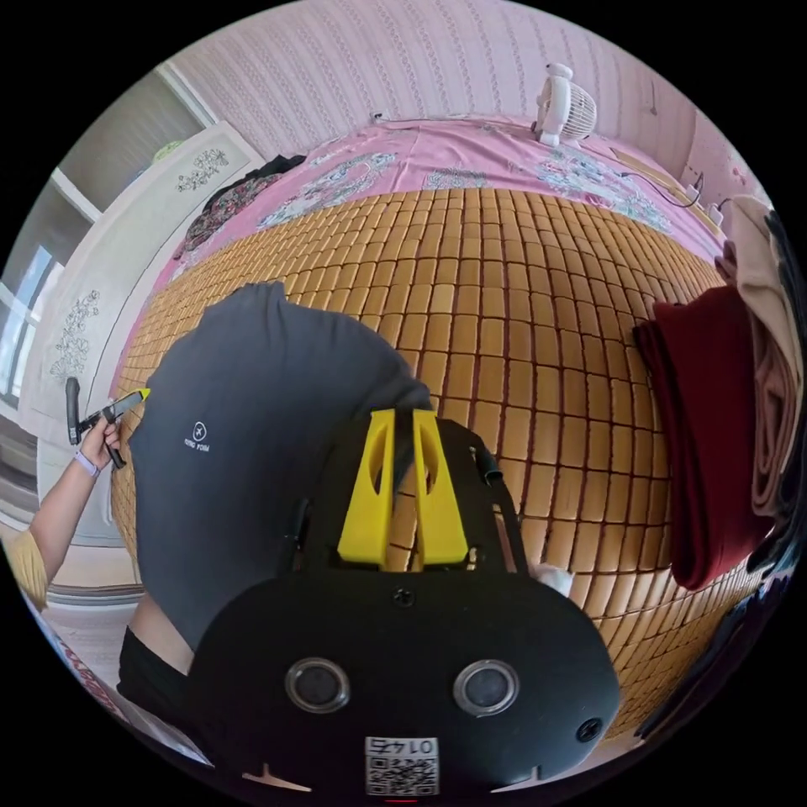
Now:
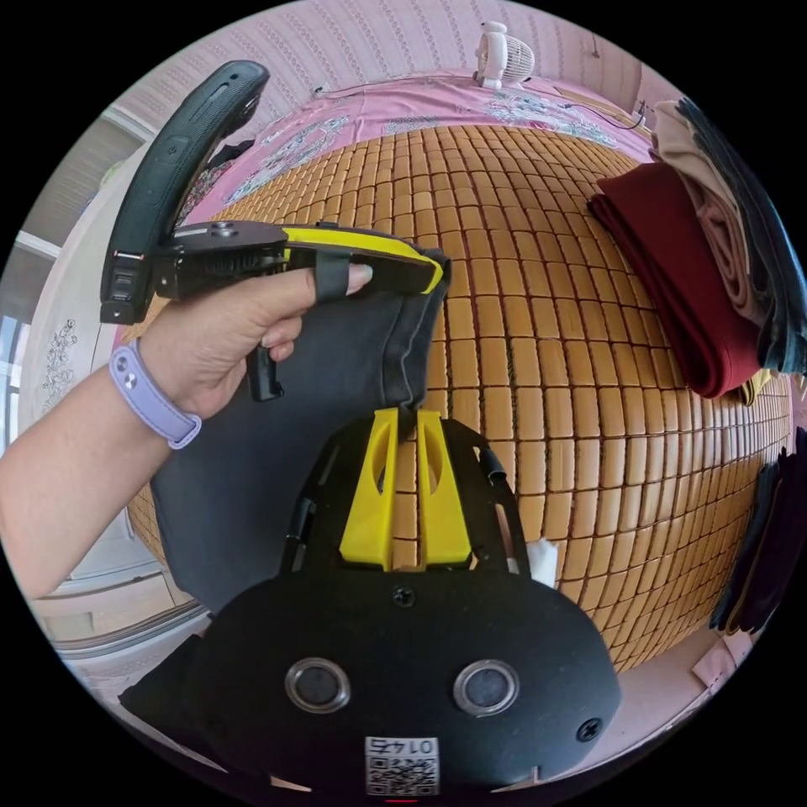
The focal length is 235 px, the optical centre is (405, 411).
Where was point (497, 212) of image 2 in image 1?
[524, 332]
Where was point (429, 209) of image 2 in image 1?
[446, 313]
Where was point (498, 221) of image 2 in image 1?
[522, 346]
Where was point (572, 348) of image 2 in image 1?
[558, 529]
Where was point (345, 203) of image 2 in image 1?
[361, 277]
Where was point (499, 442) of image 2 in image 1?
hidden
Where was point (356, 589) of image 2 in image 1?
on the gripper
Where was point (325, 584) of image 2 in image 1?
on the gripper
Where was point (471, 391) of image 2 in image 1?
hidden
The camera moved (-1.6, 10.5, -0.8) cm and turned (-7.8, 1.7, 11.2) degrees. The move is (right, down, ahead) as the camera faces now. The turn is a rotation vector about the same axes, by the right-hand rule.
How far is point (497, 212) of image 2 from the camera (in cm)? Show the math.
In image 1: (524, 332)
Lens distortion: too large to triangulate
Depth ≈ 20.2 cm
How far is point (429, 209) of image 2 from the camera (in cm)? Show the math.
In image 1: (446, 313)
Lens distortion: too large to triangulate
Depth ≈ 22.3 cm
